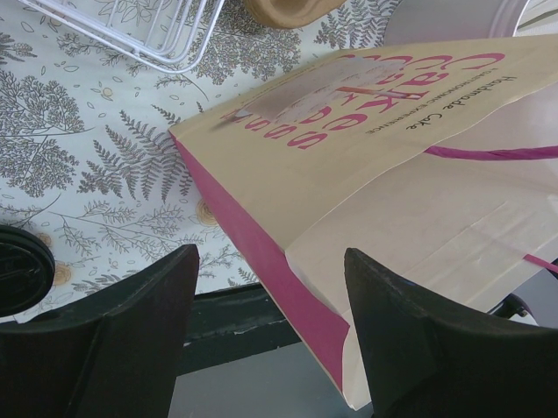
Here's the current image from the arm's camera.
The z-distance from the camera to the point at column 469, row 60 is 20 cm.
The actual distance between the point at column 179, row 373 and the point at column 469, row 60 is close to 48 cm.
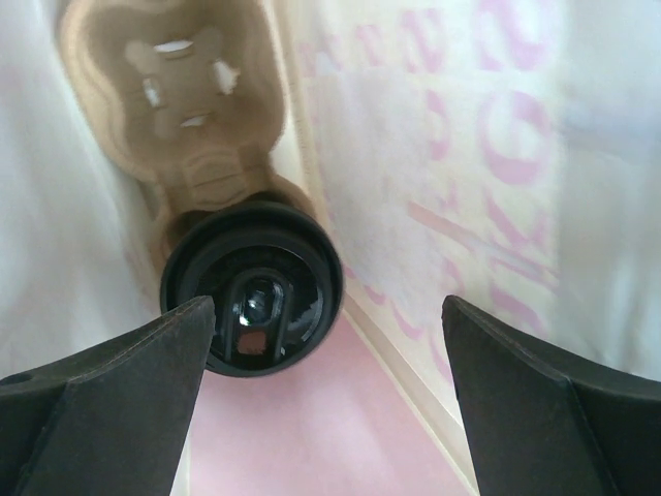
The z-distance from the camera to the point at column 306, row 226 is 20 cm.
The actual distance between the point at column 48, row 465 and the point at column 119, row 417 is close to 2 cm.
